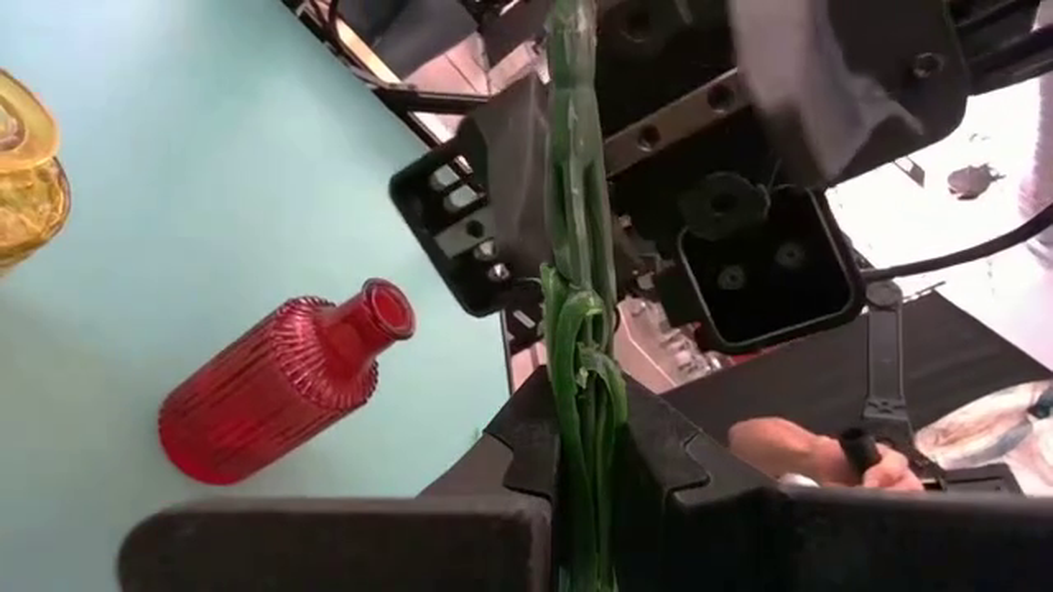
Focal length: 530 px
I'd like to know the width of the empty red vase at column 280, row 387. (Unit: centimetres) 5.5cm.
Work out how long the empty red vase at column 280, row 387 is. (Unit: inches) 5.1in.
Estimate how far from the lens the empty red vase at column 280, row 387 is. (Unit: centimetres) 22.5cm.
